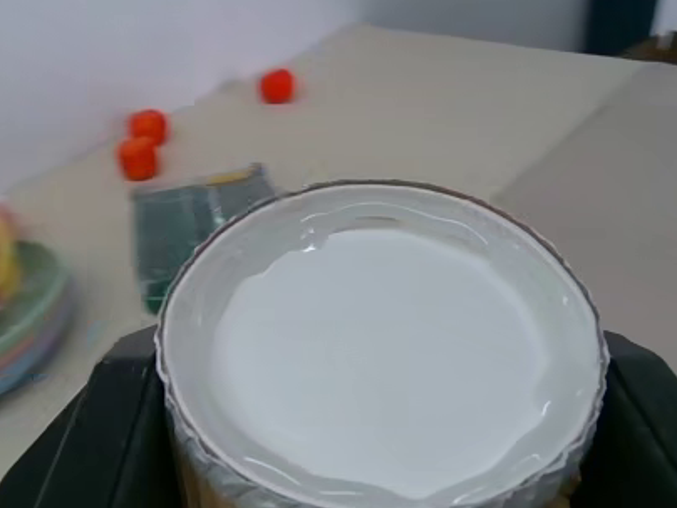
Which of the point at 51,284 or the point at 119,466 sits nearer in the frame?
the point at 119,466

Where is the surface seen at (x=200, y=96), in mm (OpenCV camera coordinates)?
(-165, -187, 792)

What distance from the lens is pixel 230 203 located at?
51.7 centimetres

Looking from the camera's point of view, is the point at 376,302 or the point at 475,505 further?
the point at 376,302

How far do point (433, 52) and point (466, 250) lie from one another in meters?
0.809

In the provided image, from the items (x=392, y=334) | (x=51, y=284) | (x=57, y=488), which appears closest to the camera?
(x=57, y=488)

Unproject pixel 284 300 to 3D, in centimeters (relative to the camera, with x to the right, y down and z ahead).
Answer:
(-0.7, 0.6, 8.4)

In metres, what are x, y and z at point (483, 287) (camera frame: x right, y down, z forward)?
(0.019, 0.004, 0.086)

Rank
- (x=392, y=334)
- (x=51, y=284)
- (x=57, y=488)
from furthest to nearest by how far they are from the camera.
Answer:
(x=51, y=284) > (x=392, y=334) > (x=57, y=488)

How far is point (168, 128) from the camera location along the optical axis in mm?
696

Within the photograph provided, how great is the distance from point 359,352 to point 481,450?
0.060ft

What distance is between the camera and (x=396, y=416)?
7.2 cm

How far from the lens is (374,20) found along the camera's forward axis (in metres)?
0.992

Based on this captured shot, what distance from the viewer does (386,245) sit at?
91 mm

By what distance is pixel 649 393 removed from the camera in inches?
2.89

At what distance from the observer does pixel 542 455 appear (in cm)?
6.8

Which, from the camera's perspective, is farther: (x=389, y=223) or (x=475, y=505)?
(x=389, y=223)

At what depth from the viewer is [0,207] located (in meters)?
0.445

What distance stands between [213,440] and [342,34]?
0.940 metres

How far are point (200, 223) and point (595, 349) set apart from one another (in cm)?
43.8

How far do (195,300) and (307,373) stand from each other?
0.056 feet

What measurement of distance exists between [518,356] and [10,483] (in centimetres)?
5.7

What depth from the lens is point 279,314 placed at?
0.083 meters
